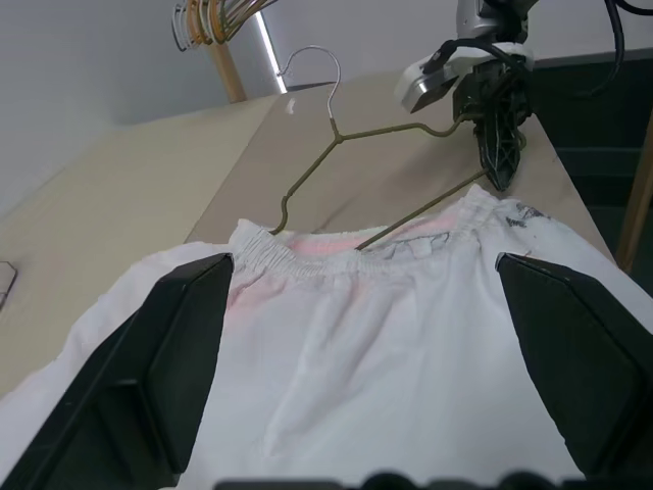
Pixel x=323, y=430 or the waistband at x=307, y=259: which one is nearer the camera? Answer in a sentence. That would be pixel x=323, y=430.
How far does pixel x=569, y=345 lie from the point of view of this shot? No need to be exact. Answer in a sentence. That's 8 cm.
So how far is pixel x=323, y=430 from pixel x=348, y=310? No need to be exact. Tell me briefly. ~8 cm
